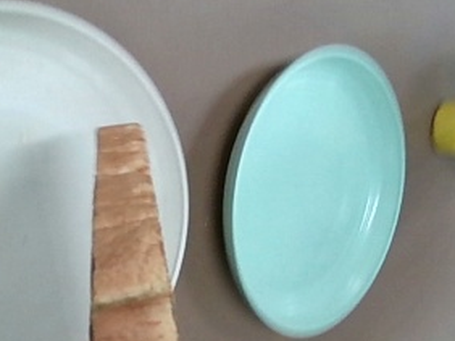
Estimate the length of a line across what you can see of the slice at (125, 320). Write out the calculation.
Real size ~ 1.8 cm
Edges: (91, 322), (173, 318)
Size in the image = sqrt((173 - 91)**2 + (322 - 318)**2) = 82 px
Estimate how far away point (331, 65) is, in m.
0.432
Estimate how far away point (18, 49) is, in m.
0.284
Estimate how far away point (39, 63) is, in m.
0.293
